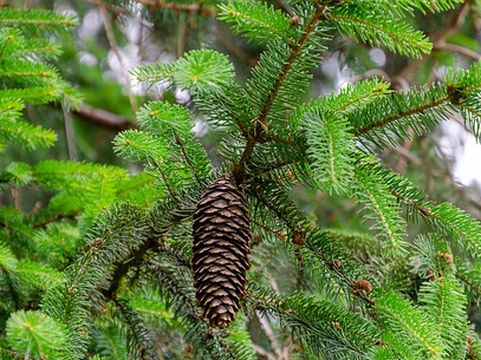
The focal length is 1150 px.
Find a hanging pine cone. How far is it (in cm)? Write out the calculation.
Position in the image: (221, 252)
Opposite edges: (219, 327), (223, 177)
Apparent span = √((223 − 219)² + (327 − 177)²) = 150 px
Real span ≈ 12.3 cm
Distance from the camera = focal length × real span ÷ apparent span = 1150 × 12.3 ÷ 150 = 94.3 cm
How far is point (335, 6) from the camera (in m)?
0.89
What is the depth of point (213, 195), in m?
0.95
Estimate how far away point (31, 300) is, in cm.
112.6
